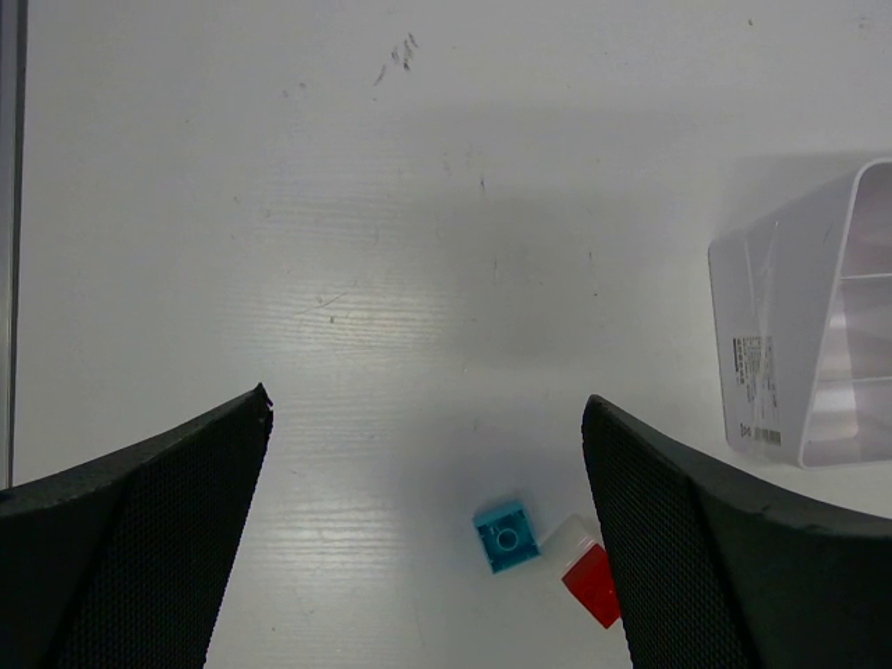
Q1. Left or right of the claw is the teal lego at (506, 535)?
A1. Compared with the jaws, the teal lego at (506, 535) is off to the right.

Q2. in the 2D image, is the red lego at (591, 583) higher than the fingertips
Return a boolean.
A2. False.

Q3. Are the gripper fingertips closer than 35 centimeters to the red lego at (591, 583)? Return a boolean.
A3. True

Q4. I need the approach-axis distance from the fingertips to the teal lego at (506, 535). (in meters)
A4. To be level with the teal lego at (506, 535), the gripper must still advance 0.038 meters.

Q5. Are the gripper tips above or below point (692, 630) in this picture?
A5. The gripper tips appear above point (692, 630) in the picture.

